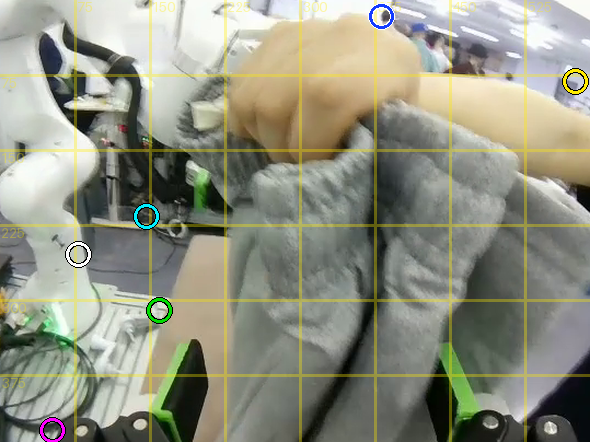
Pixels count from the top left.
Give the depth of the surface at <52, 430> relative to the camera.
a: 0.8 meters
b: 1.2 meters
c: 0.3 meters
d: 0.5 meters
d
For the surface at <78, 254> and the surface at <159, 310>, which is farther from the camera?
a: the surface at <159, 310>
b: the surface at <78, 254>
a
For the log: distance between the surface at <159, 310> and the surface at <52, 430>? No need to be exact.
0.4 meters.
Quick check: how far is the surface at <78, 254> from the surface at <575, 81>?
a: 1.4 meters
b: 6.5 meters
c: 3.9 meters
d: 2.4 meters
b
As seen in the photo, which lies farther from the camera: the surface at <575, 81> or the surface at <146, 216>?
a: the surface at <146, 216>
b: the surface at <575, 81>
b
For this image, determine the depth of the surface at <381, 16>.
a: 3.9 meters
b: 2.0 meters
a
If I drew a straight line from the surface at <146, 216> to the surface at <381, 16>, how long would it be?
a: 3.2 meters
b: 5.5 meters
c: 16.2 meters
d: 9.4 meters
a
